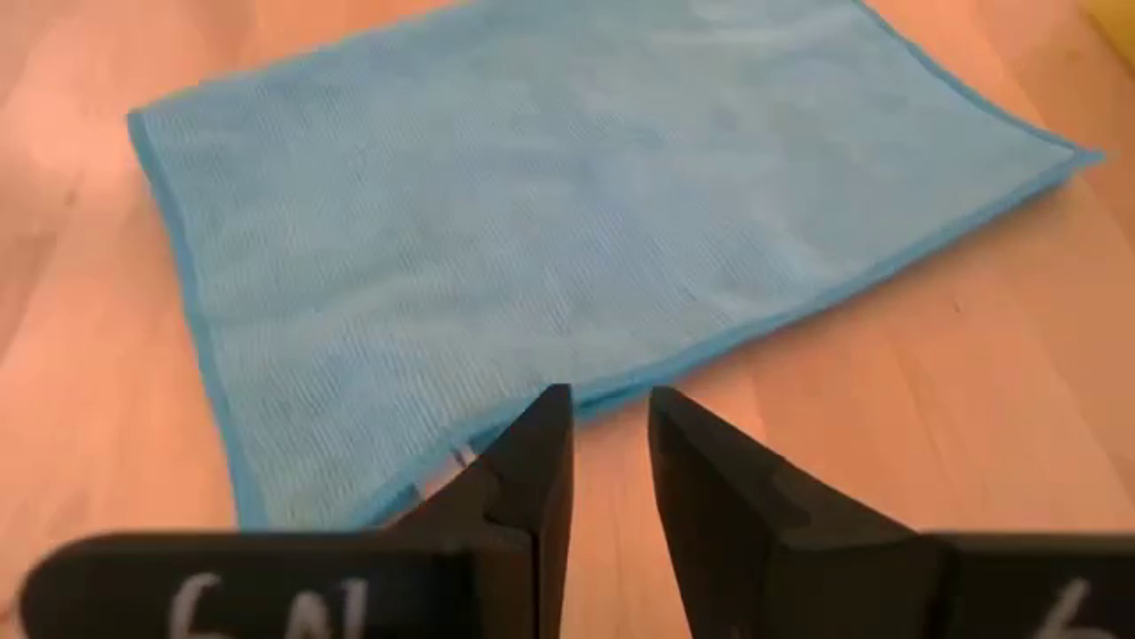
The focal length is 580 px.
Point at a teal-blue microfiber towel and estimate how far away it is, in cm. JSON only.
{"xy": [529, 194], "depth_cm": 21.1}
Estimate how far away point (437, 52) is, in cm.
25.3
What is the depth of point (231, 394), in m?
0.177
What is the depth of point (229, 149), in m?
0.228
